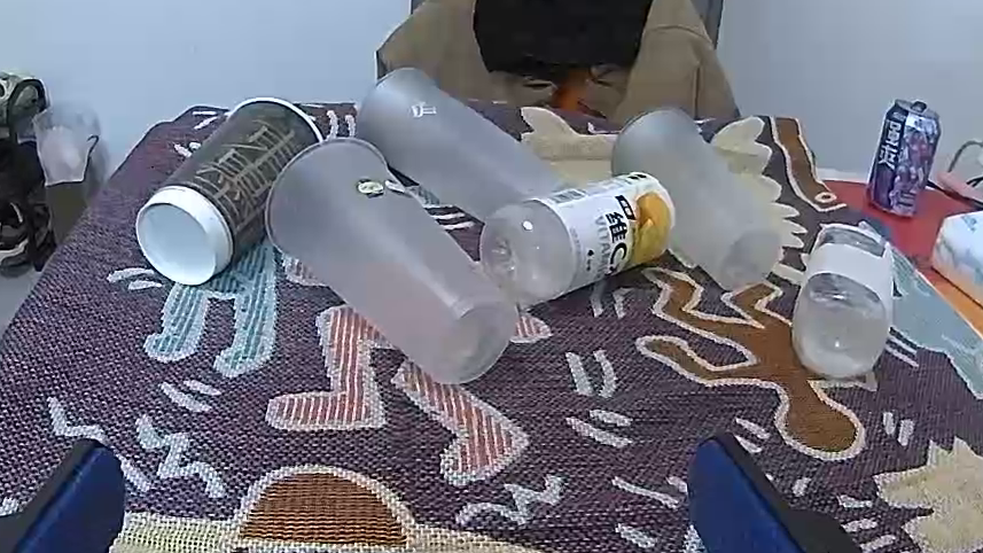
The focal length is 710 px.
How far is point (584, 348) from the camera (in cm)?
39.4
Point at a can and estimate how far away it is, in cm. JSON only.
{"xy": [909, 133], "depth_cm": 56.7}
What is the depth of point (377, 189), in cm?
39.5
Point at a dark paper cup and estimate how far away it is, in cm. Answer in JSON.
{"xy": [202, 217], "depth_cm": 40.2}
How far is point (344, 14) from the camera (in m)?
1.794
